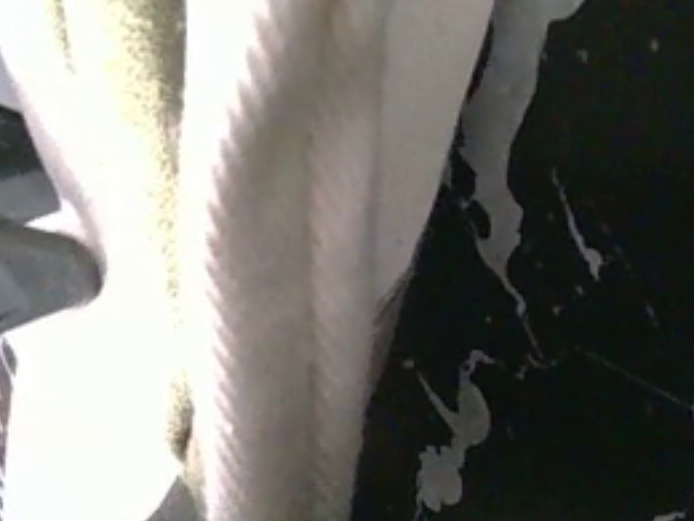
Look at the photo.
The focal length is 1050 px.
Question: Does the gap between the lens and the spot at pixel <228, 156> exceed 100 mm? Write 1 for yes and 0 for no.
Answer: 0

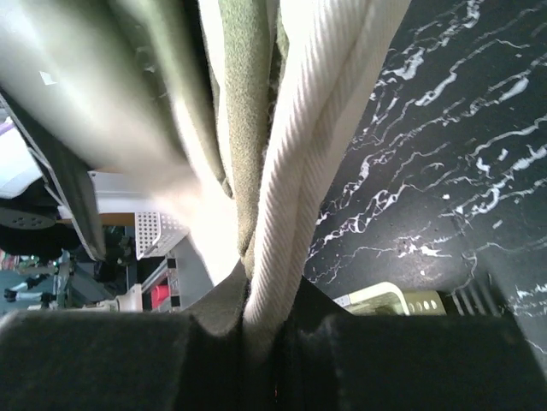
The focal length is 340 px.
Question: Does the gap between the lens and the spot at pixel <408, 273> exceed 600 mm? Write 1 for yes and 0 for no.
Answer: 0

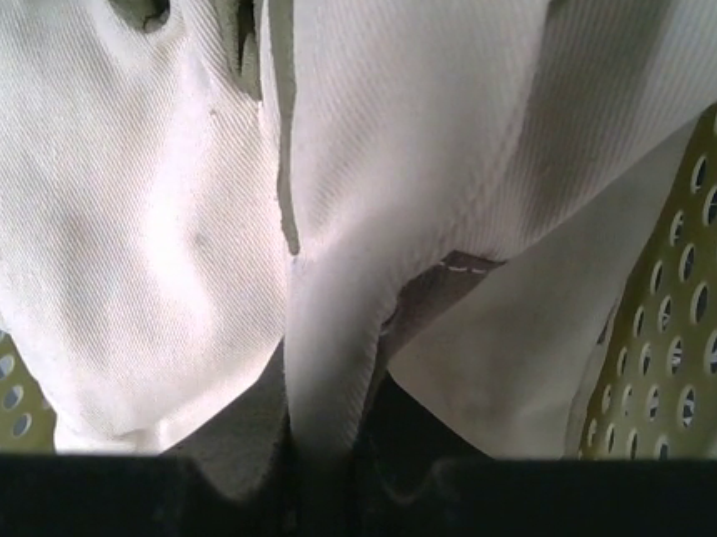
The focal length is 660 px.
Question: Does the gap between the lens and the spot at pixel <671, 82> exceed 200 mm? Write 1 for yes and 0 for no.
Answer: 0

